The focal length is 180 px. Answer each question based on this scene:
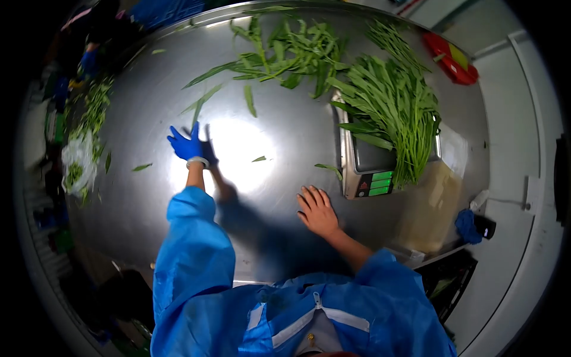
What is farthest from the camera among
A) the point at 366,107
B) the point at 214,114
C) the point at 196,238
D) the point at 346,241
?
the point at 214,114

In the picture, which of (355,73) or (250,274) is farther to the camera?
(250,274)

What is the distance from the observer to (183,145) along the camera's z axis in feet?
1.56

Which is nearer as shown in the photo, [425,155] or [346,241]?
[425,155]

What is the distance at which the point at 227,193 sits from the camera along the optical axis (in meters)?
0.57

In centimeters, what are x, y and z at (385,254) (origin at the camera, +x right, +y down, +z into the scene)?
(23.7, 18.3, 38.0)

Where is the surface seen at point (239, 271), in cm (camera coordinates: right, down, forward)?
(-17.9, 32.9, 58.0)

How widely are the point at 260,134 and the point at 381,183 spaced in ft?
1.31

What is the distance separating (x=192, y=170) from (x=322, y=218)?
39.6 cm

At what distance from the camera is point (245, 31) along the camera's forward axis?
1.520 feet

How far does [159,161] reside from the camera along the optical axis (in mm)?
529

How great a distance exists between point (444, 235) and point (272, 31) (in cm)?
108.6

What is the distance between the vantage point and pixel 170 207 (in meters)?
0.36

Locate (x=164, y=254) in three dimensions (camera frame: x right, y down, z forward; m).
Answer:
(-0.241, 0.144, 0.269)

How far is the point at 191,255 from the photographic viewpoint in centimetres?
29.2

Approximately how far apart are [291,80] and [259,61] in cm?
12.8

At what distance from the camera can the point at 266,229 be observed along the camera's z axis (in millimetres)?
574

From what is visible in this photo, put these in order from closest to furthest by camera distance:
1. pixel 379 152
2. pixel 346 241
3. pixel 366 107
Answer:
pixel 366 107 < pixel 379 152 < pixel 346 241

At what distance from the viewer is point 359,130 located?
41.8 cm

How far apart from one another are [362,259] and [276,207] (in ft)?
0.99

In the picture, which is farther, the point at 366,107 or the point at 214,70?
the point at 214,70

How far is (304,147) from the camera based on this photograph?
21.41 inches

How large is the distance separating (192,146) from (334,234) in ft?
1.59
